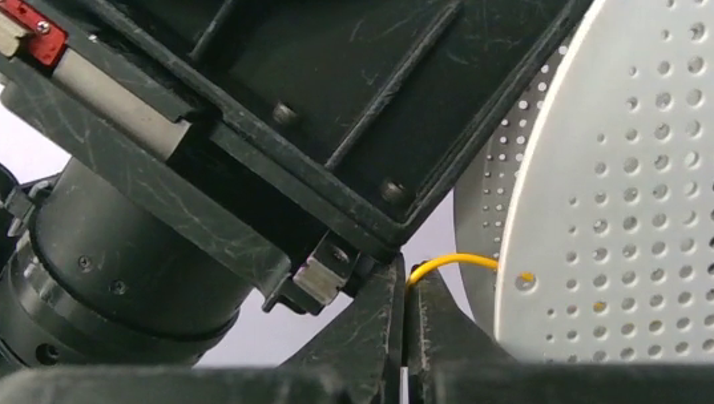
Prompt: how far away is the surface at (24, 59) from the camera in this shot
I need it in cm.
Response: Around 12 cm

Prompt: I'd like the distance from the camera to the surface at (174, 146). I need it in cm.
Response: Around 12 cm

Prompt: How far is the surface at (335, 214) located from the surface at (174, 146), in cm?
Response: Around 4 cm

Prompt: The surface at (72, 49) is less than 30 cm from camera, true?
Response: Yes

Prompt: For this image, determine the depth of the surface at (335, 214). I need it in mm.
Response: Around 126 mm

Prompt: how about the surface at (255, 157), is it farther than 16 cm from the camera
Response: No

